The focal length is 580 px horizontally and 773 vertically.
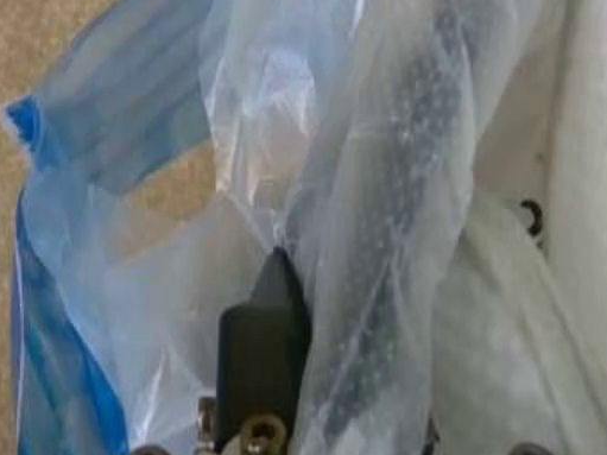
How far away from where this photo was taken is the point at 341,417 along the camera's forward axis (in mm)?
97

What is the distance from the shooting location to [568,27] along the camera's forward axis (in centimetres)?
13.2

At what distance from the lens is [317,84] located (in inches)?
5.73

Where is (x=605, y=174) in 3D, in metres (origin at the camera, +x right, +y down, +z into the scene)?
(0.060, -0.008, 0.124)

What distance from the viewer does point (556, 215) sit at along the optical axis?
0.138 meters

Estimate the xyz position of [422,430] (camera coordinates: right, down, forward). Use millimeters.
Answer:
(20, 26, 100)

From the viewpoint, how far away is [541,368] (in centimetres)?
11.8

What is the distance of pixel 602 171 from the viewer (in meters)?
0.124

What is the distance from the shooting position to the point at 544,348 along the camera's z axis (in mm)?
119

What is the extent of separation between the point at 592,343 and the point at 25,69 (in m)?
0.485

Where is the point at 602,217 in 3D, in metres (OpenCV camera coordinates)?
(0.060, -0.001, 0.124)

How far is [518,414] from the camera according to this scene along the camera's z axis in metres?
0.116

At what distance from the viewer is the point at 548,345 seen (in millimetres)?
119

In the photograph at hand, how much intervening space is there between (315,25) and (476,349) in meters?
0.069

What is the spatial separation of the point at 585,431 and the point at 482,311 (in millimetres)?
25
